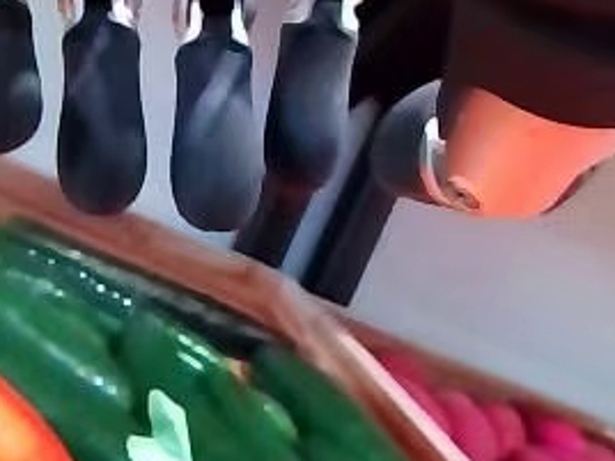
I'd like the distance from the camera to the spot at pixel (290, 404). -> 43.1 cm
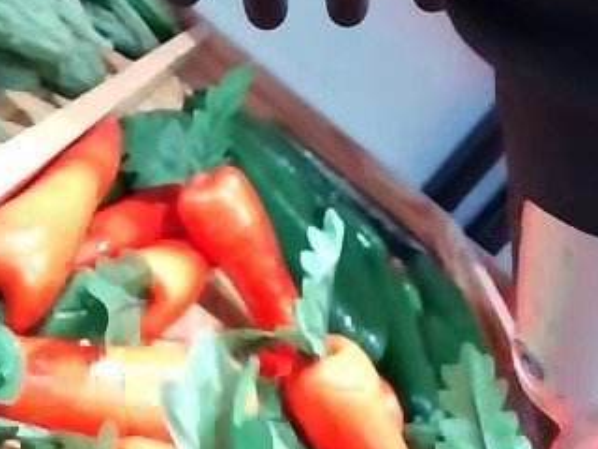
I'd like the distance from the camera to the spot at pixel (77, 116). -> 28.1 cm
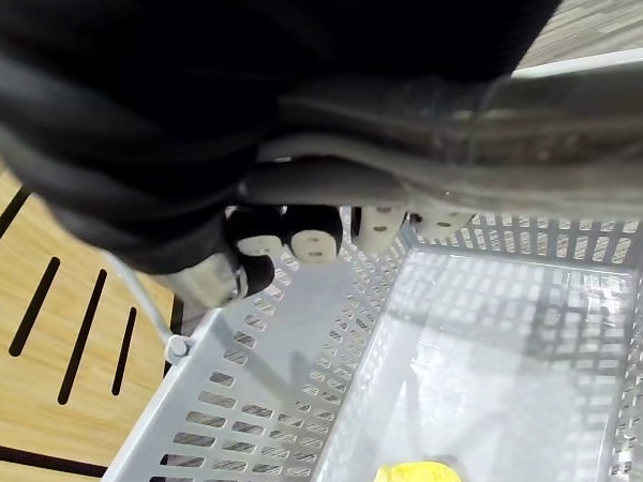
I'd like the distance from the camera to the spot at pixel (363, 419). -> 28.8 cm
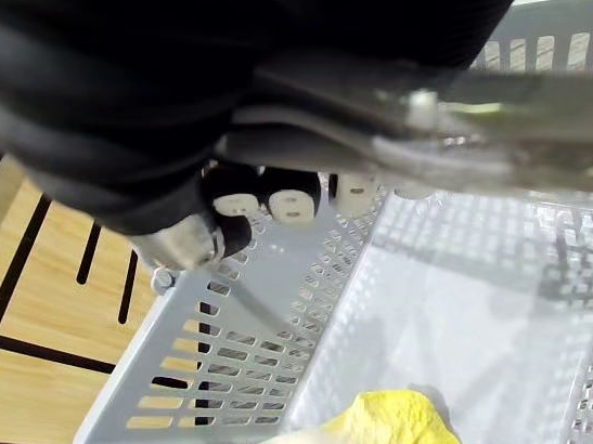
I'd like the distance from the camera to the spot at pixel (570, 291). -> 25.7 cm
